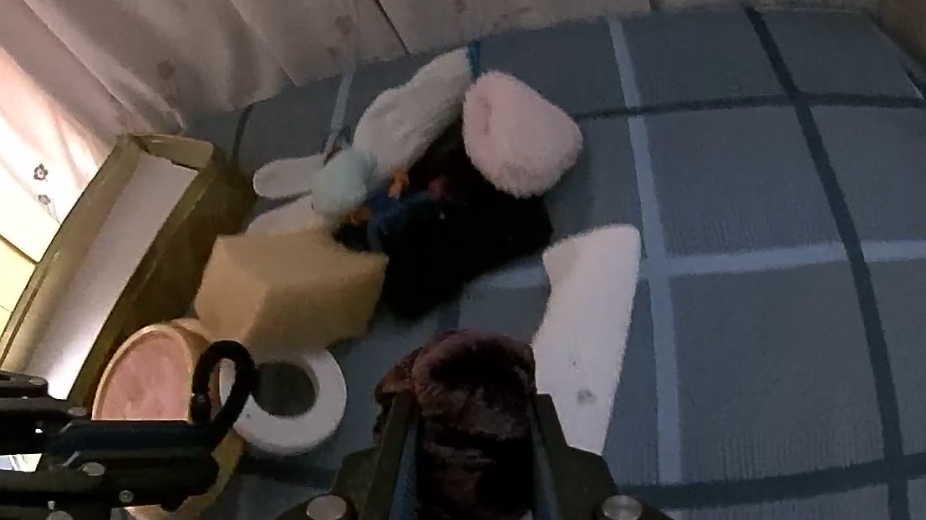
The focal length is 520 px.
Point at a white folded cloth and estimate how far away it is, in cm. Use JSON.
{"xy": [595, 288], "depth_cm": 20.6}
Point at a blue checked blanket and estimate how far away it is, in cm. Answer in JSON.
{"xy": [837, 371], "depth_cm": 17.9}
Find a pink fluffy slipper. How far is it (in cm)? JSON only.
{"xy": [520, 146], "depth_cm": 23.1}
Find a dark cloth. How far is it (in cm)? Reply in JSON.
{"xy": [462, 238], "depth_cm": 25.7}
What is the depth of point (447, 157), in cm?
29.2
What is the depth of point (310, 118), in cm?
37.2
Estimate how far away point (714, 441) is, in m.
0.19
